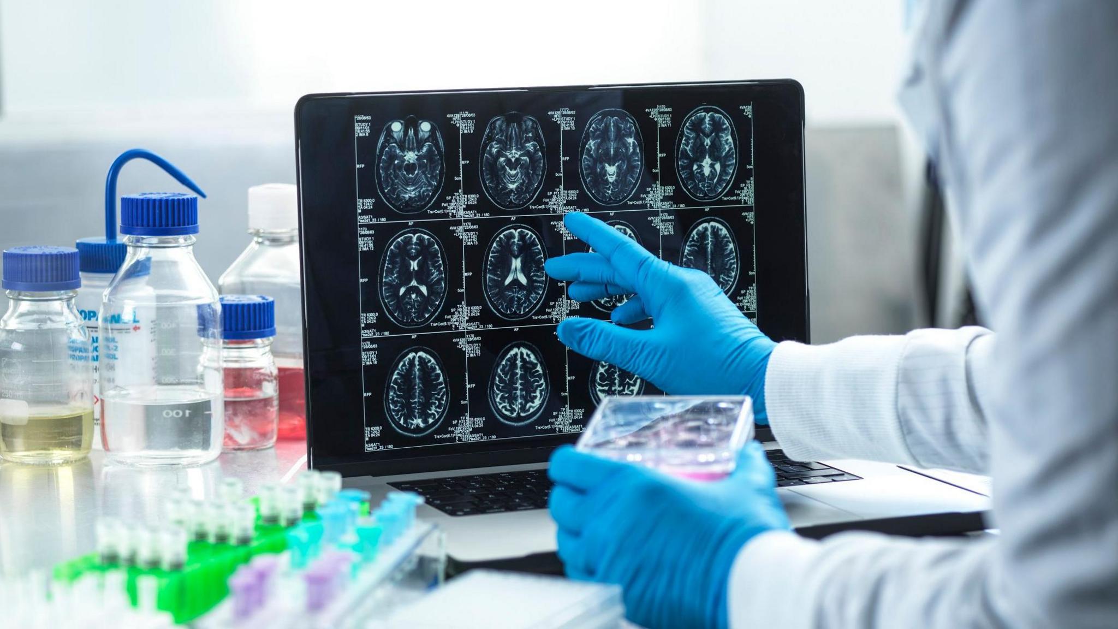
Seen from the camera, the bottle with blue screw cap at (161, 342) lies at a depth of 1.220 m.
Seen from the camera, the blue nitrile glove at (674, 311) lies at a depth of 1.156 m.
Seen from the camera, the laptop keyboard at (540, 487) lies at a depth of 1.126 m.
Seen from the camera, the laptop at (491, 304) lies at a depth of 1.181 m.
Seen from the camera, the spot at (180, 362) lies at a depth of 1.232 m.
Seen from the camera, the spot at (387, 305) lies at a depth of 1.162 m.
